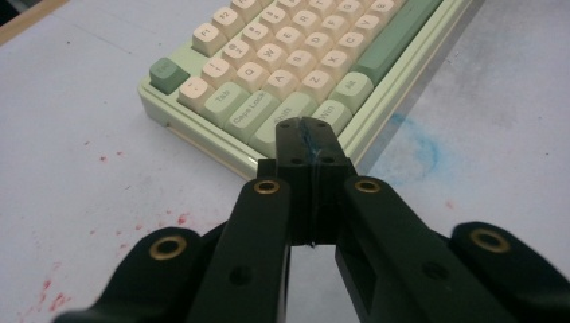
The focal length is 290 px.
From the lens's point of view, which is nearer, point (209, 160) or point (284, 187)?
point (284, 187)

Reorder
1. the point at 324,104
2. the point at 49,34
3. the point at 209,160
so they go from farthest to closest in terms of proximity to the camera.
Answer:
the point at 49,34
the point at 209,160
the point at 324,104

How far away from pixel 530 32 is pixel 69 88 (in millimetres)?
355

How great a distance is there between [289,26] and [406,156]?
0.371 feet

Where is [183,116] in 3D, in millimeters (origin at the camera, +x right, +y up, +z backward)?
(-59, 27, -172)

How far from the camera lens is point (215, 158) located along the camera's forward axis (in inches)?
7.18

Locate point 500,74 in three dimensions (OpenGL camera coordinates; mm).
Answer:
(136, 54, -181)

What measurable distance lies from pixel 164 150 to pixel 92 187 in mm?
52

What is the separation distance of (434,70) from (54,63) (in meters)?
0.326

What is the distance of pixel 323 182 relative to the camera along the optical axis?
0.275 ft

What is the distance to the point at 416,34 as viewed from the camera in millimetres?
185

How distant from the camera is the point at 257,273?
5.2 cm

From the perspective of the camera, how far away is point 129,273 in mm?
55

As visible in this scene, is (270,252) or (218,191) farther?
(218,191)

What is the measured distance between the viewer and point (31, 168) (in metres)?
0.206

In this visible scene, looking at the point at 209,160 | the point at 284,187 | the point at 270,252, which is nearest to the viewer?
the point at 270,252

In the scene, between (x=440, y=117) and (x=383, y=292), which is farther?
(x=440, y=117)

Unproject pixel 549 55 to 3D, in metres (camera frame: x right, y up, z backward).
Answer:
(0.168, 0.067, -0.183)

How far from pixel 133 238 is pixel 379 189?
14.6 cm

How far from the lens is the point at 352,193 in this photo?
7.6 cm

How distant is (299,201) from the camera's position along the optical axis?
86 mm

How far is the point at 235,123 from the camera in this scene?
15.6 centimetres

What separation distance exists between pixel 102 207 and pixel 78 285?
4.5 centimetres
